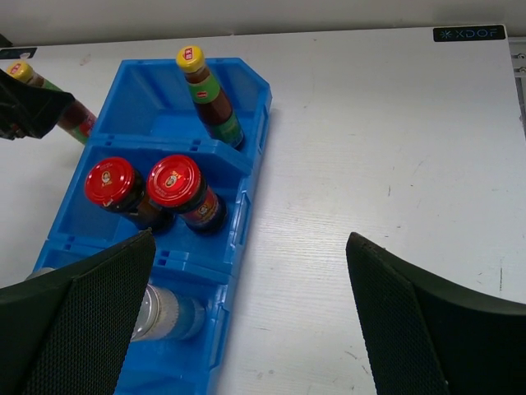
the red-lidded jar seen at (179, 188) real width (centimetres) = 5.5
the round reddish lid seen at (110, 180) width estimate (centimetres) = 6.4
